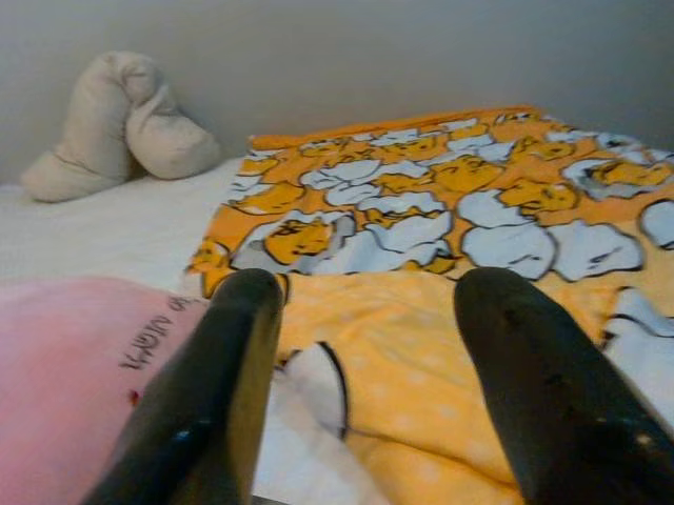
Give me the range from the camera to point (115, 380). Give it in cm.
Approx. 24.3 centimeters
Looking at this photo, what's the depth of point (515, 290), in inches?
Approx. 3.4 inches
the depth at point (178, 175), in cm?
Approx. 111.1 centimeters
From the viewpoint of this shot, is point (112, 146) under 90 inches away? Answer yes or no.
Yes
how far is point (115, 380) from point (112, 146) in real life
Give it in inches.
Approx. 41.5 inches
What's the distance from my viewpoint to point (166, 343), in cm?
Approx. 28.5 centimeters
